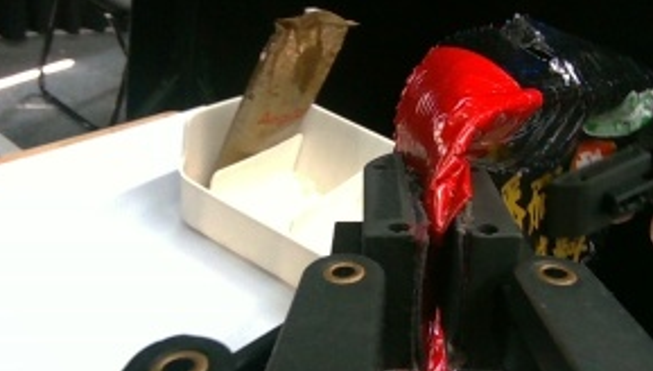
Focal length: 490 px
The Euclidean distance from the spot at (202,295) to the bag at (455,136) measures 303 millimetres.
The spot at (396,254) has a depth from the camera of 79 millimetres.
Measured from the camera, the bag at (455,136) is 92 millimetres away.
